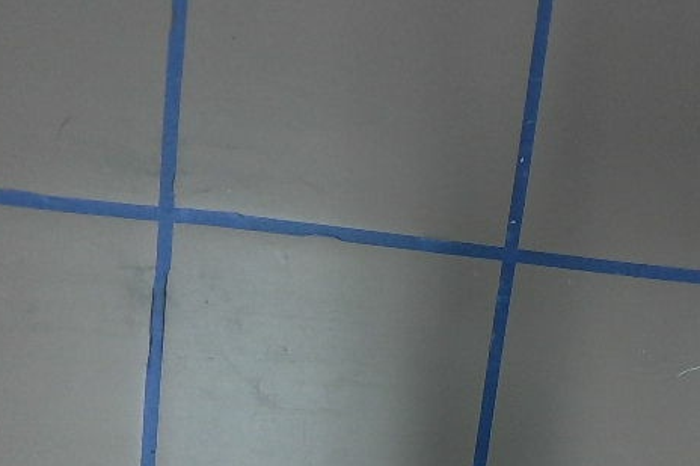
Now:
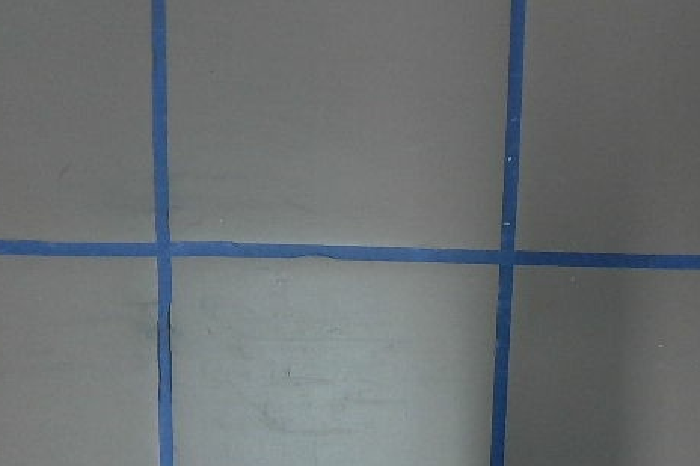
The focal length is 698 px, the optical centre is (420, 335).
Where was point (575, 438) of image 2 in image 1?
[557, 432]
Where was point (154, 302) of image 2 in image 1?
[151, 267]
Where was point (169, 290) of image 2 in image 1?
[168, 256]
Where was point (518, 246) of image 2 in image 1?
[521, 245]
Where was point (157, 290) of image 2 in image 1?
[155, 255]
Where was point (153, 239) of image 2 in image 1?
[155, 202]
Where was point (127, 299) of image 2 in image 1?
[122, 262]
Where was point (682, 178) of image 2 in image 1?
[679, 195]
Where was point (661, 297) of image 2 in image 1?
[648, 305]
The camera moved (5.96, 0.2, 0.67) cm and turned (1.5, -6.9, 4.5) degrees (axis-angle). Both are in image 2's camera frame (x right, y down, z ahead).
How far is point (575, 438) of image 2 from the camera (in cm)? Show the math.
Same point in image 1: (557, 432)
Lens distortion: small
Corrected for the turn = (557, 432) rotated by (-1.5, 6.9, -4.5) degrees = (656, 439)
Shift in x = 656 - 575 = 81 px
Pixels from centre = 656 - 420 = 236 px
Depth = (focal length * move right - pixels from centre * move ahead) / shift = (698 * 5.96 - 236 * 0.67) / 81 = (4160.08 - 158.12) / 81 = 4001.96 / 81 = 49.4 cm
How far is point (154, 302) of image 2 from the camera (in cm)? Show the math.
Same point in image 1: (151, 267)
Lens distortion: small
Corrected for the turn = (151, 267) rotated by (-1.5, 6.9, -4.5) degrees = (240, 305)
Shift in x = 240 - 154 = 86 px
Pixels from centre = 240 - 420 = -180 px
Depth = (focal length * move right - pixels from centre * move ahead) / shift = (698 * 5.96 - (-180) * 0.67) / 86 = (4160.08 - (-120.6)) / 86 = 4280.68 / 86 = 49.8 cm
